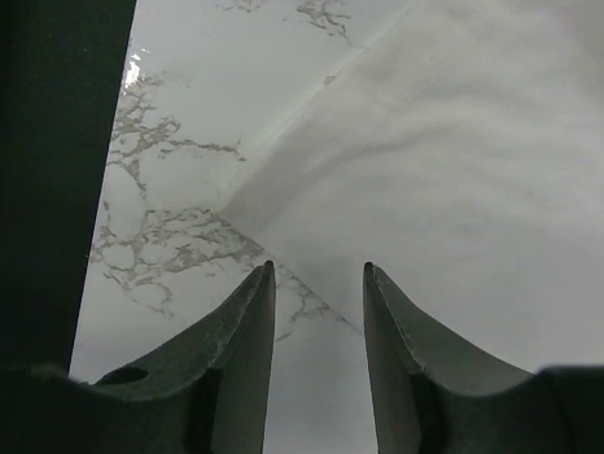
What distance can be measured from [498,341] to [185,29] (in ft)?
0.525

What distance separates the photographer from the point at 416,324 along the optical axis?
10.2 cm

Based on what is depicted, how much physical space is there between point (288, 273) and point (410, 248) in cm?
4.3

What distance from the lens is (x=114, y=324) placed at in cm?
16.8

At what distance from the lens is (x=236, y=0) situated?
5.39 inches

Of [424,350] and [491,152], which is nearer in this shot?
[424,350]

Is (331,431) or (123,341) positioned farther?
(331,431)

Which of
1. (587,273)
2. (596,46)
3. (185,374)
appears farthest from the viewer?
(587,273)

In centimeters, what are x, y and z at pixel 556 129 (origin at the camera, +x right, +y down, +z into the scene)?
(8.7, -3.3, 16.7)

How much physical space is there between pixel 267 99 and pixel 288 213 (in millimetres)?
37

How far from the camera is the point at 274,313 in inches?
5.94

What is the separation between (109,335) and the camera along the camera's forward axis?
169 millimetres

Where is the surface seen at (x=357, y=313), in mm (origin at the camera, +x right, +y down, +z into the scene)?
(20, 31, 182)

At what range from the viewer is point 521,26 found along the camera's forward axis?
15.2 centimetres

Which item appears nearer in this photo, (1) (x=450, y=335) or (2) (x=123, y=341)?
(1) (x=450, y=335)

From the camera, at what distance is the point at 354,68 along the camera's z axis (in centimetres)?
14.9

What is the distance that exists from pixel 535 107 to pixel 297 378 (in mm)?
127

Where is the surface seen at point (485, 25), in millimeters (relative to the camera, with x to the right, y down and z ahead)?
(56, -61, 150)

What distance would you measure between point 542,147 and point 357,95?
69mm

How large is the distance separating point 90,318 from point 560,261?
0.169 meters

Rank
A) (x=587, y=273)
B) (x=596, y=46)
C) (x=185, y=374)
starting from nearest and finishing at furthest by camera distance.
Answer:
(x=185, y=374) → (x=596, y=46) → (x=587, y=273)

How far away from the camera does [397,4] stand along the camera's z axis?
0.472 ft

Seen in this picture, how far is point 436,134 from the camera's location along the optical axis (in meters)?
0.161
